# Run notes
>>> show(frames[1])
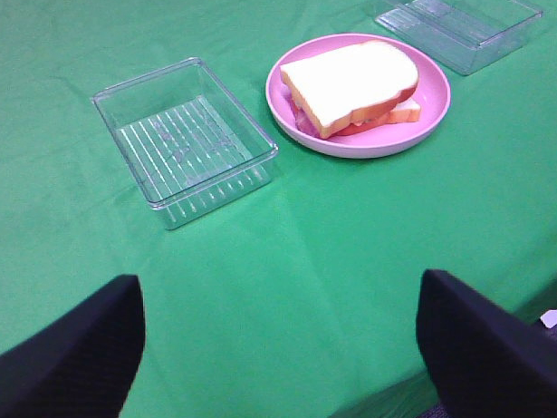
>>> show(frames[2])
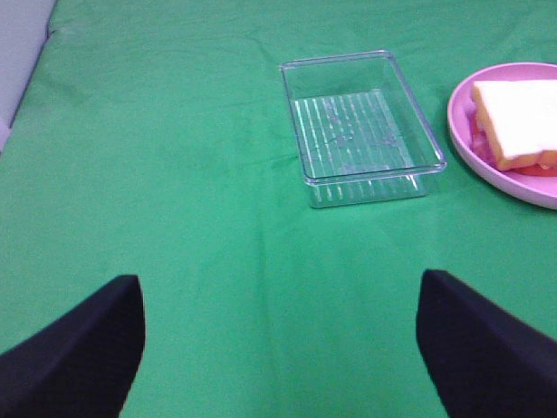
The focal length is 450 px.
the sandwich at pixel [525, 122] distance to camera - 0.440 m
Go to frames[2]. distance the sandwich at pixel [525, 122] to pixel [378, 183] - 0.154 m
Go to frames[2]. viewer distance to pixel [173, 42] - 0.639 m
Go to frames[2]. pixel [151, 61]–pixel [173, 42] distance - 0.052 m
